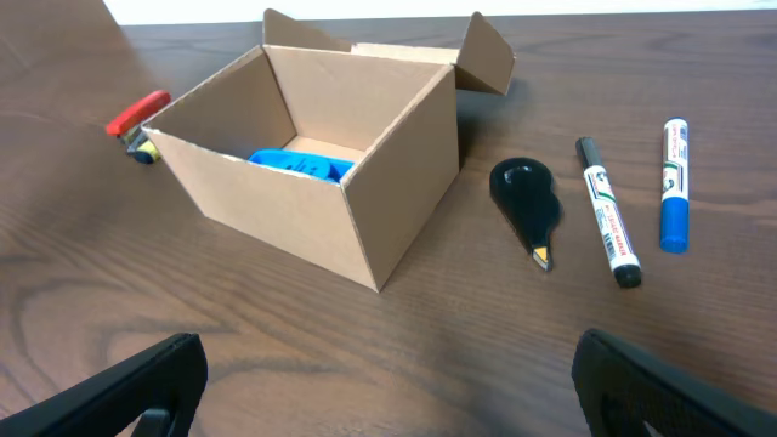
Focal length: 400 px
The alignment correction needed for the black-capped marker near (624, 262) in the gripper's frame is 14 centimeters to the right and 5 centimeters down.
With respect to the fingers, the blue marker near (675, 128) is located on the right.
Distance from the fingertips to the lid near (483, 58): 27 centimeters.
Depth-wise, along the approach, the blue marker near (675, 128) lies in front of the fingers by 24 centimeters.
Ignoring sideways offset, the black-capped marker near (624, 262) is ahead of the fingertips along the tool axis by 13 centimeters.
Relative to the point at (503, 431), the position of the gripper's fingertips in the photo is higher.
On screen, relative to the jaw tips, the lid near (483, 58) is higher.
